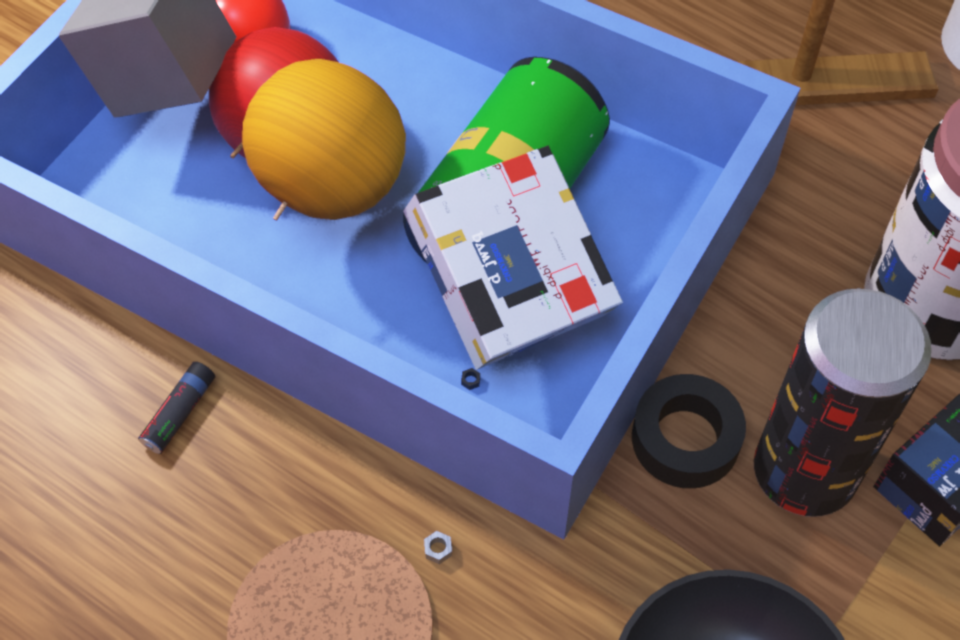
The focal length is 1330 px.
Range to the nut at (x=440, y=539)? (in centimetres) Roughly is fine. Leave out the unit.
65
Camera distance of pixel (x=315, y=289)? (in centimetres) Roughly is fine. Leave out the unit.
73
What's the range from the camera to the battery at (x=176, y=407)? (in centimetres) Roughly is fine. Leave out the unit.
68
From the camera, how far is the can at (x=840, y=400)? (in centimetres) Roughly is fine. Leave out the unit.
56
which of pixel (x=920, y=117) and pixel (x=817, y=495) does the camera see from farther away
pixel (x=920, y=117)
